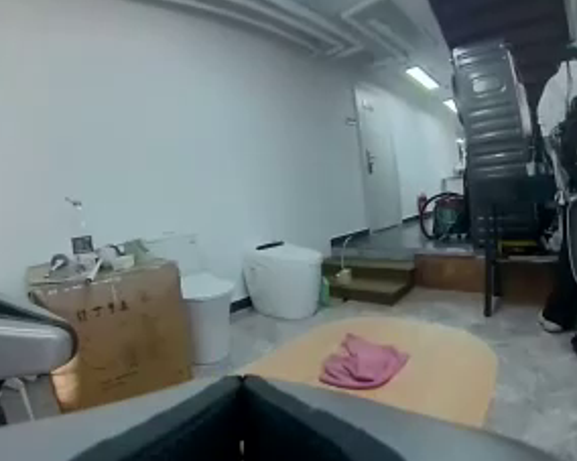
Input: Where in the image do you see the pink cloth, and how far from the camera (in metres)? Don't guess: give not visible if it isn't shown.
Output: column 364, row 362, 0.63 meters
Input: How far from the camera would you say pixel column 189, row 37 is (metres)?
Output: Approx. 2.04 meters
